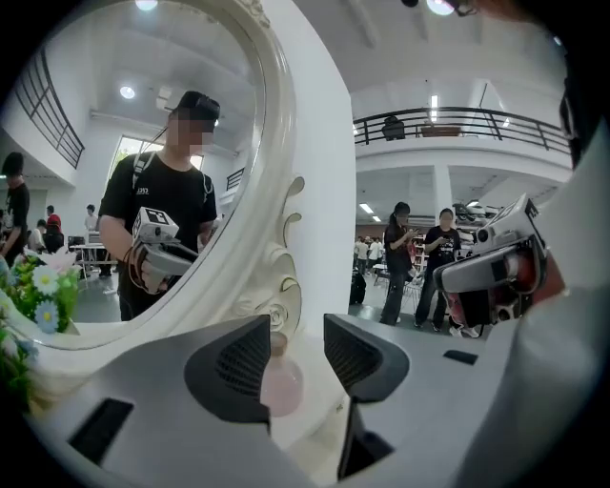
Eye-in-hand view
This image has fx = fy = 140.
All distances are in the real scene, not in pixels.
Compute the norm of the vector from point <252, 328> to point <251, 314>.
4.1 inches
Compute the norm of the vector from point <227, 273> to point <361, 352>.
5.7 inches
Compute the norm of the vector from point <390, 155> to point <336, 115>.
92.9 inches
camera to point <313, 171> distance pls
13.1 inches
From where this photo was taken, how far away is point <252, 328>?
3.4 inches
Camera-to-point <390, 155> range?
81.6 inches
